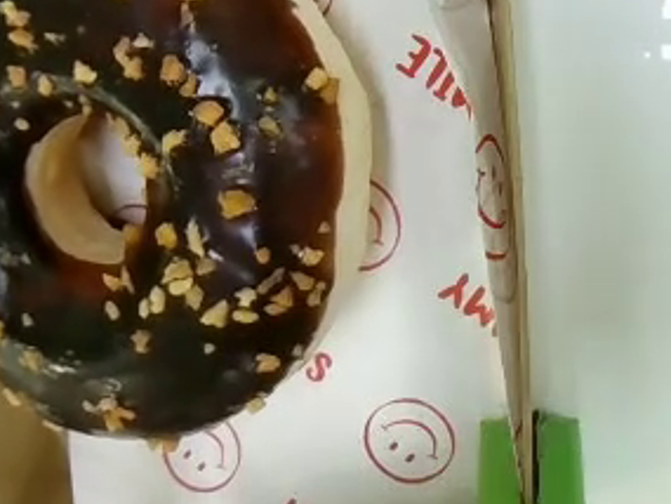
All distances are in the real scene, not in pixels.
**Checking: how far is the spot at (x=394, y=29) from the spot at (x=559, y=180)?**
3.6 centimeters

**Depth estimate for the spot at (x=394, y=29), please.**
13.3 centimeters

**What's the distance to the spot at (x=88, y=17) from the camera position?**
11.5 centimeters

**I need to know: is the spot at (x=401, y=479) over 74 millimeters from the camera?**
Yes

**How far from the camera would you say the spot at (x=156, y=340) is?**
12.5 centimeters

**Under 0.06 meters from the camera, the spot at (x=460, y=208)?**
No

